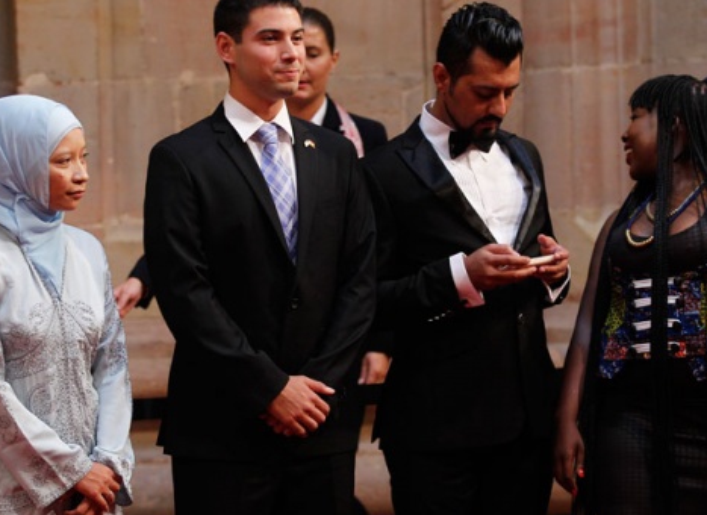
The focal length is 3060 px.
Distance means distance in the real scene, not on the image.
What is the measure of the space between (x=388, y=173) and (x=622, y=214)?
639mm

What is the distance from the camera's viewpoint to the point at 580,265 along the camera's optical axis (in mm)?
11680

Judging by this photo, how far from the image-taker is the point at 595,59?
38.7 feet

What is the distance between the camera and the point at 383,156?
27.1ft

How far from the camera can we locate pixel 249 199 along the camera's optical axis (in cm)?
773

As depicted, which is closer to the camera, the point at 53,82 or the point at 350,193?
the point at 350,193

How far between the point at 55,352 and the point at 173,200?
55 cm

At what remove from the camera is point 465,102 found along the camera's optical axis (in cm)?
809

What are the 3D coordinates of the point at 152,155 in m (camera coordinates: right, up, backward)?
(-0.52, 0.26, -7.91)

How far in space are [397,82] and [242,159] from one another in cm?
401

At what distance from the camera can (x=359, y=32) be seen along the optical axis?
11.8 m

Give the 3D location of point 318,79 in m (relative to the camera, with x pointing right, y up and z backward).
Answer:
(-0.12, 0.60, -10.26)

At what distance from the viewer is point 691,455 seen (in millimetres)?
7797

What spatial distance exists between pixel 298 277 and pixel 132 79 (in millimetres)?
4151

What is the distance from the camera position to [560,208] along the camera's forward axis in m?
11.8

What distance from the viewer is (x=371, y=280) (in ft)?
26.0

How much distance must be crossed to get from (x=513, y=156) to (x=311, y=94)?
6.32 ft

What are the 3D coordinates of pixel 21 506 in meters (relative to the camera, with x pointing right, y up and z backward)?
(-0.79, -0.59, -7.29)

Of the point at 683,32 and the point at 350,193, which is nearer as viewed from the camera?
the point at 350,193

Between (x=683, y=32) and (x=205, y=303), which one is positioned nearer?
(x=205, y=303)

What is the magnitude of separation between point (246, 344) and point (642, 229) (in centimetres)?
116
